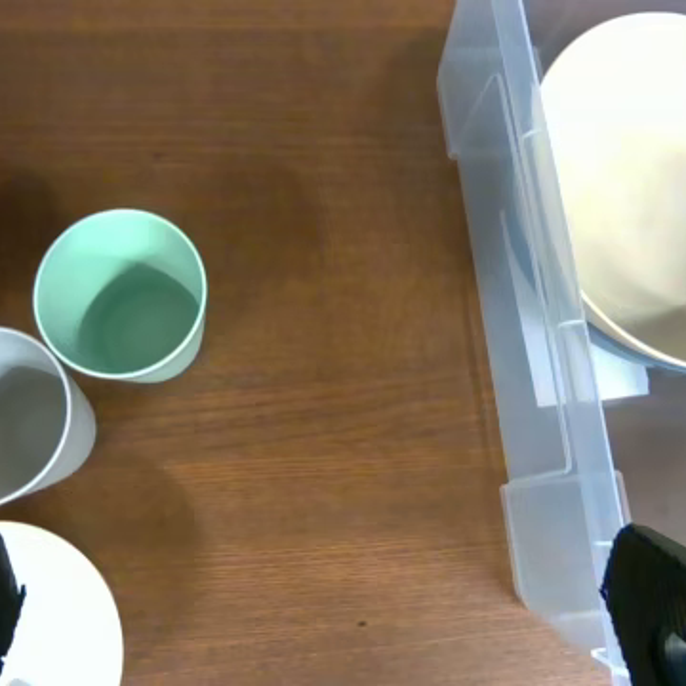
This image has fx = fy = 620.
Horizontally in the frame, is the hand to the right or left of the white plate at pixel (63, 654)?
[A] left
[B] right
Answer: B
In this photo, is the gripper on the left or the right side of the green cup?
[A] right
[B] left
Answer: A
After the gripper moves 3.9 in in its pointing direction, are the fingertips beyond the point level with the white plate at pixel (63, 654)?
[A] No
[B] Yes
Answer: A
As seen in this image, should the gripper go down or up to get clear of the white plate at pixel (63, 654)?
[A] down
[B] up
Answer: B
